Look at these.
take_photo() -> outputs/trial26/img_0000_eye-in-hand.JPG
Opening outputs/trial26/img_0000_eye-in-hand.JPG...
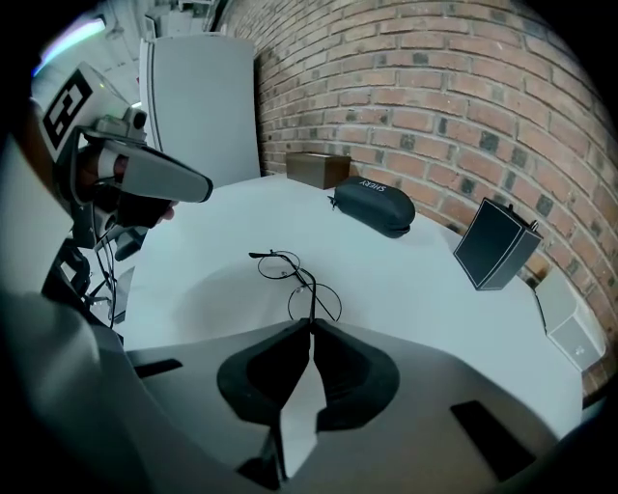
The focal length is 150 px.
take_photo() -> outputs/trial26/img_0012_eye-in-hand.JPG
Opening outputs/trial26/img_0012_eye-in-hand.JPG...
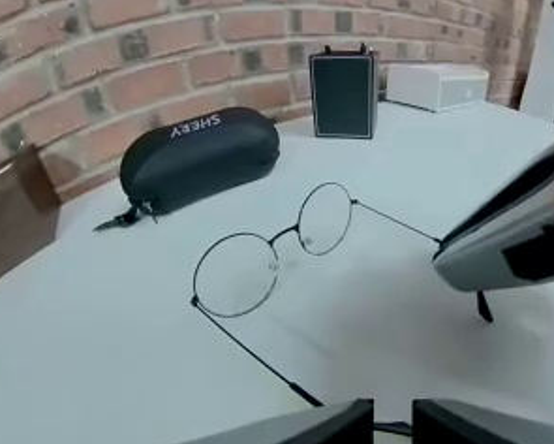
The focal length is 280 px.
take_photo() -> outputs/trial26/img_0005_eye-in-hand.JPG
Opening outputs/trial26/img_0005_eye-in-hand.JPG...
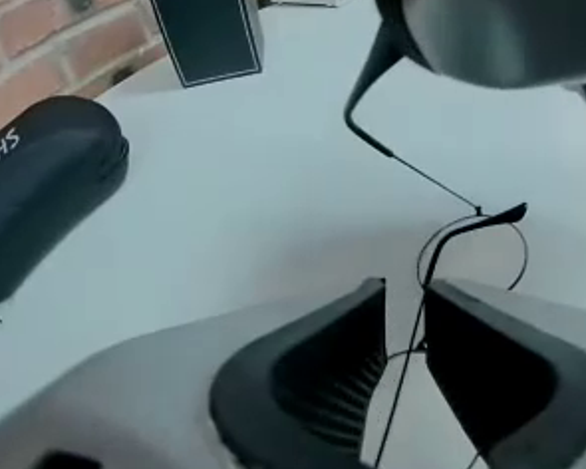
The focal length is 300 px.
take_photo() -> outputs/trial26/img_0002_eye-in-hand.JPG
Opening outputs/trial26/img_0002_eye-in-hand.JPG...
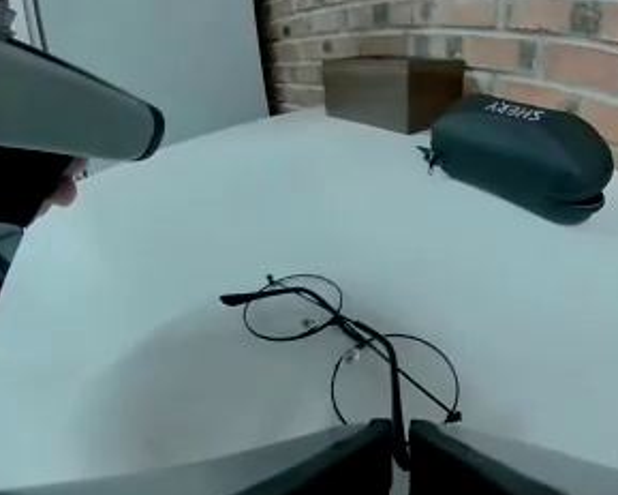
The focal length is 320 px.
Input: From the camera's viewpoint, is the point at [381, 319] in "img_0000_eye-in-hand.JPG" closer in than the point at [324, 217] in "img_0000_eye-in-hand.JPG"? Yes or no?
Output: Yes.
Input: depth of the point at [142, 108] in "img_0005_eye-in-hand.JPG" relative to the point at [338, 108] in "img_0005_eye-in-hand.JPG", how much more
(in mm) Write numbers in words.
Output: Sixty-eight millimetres.
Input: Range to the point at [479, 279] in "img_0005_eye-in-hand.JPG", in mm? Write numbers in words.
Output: One hundred thirty-three millimetres.
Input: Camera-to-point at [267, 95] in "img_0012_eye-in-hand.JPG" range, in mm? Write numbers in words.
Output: Five hundred sixteen millimetres.
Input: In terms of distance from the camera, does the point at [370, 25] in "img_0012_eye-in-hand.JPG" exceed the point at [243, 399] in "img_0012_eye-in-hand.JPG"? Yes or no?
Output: Yes.
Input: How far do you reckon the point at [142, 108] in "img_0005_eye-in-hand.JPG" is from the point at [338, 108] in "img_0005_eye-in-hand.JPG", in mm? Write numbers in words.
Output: Two hundred seven millimetres.
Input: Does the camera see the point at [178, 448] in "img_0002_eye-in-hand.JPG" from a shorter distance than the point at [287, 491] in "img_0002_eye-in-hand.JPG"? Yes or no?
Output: No.
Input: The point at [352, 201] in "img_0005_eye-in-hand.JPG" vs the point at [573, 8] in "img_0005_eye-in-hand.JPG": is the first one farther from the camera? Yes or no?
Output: Yes.
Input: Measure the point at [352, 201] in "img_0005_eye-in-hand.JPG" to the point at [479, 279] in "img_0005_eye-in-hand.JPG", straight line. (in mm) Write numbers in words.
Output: Eighty-four millimetres.
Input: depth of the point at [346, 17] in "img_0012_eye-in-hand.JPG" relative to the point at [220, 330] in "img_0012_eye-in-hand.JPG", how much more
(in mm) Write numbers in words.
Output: Three hundred twenty-eight millimetres.
